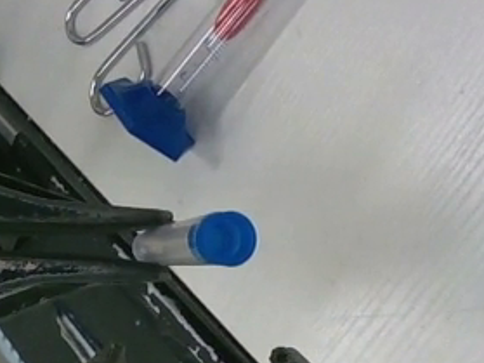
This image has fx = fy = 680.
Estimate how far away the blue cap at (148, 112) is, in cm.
34.0
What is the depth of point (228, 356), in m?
0.354
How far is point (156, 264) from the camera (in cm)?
20.6
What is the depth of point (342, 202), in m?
0.308
